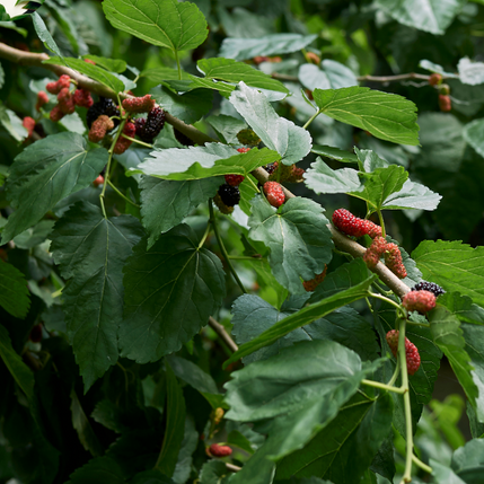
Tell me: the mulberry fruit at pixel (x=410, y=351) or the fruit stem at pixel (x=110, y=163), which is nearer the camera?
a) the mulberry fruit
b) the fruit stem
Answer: a
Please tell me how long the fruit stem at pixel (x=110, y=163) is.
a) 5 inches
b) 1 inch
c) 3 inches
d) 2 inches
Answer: c
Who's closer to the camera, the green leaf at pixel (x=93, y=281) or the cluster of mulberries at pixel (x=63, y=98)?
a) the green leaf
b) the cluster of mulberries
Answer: a
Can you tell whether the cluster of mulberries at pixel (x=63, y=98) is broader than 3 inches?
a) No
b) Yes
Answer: a
